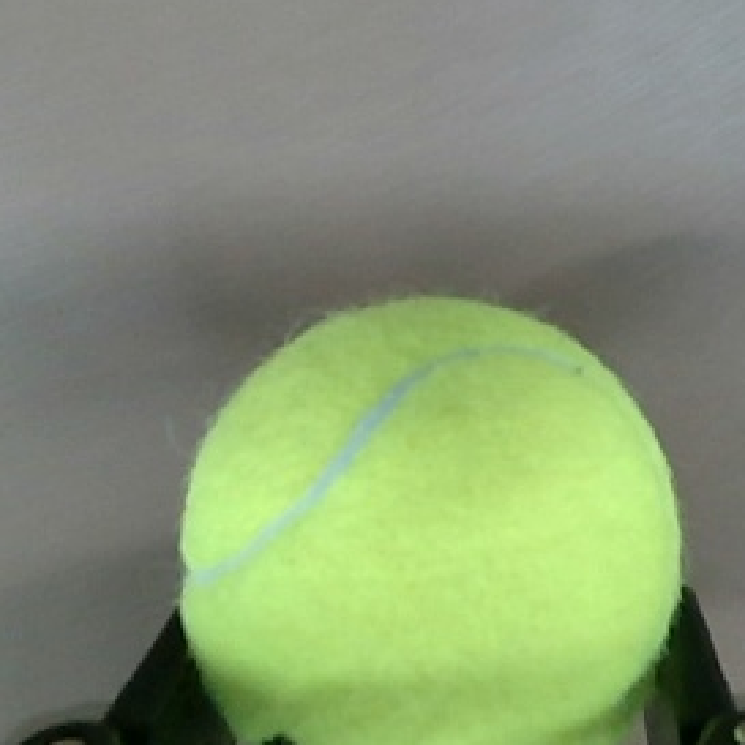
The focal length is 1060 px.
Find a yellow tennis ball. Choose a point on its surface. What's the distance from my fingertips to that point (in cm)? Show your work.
Where the fingertips would meet: pixel (439, 634), depth ≈ 16.4 cm
Yellow tennis ball: pixel (432, 558), depth ≈ 11.6 cm
Ahead = object depth - fingertip depth = 11.6 - 16.4 = -4.8 cm
Right of the fingertips ≈ 0.2 cm
Down from the fingertips ≈ -2.6 cm
Distance = sqrt(ahead^2 + right^2 + down^2) = sqrt((-4.8)^2 + 0.2^2 + (-2.6)^2) = 5.5 cm
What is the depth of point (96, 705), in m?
0.187
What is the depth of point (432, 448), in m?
0.118
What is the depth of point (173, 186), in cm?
19.0
